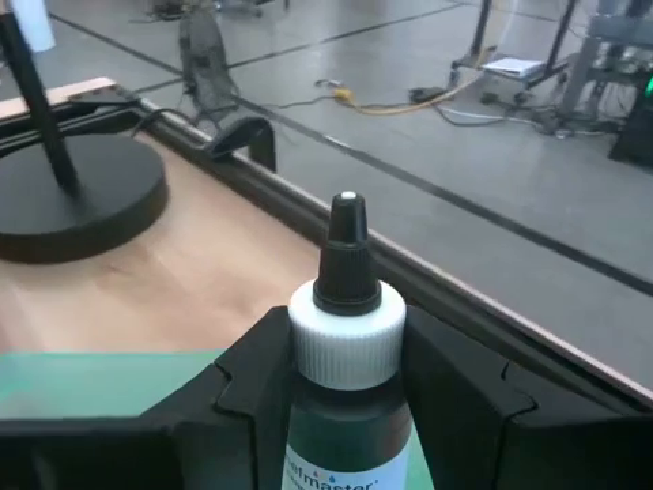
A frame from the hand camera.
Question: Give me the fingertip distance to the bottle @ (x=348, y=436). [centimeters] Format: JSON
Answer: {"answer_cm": 2.6}

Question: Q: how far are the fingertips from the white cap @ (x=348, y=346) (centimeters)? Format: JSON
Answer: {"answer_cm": 1.8}

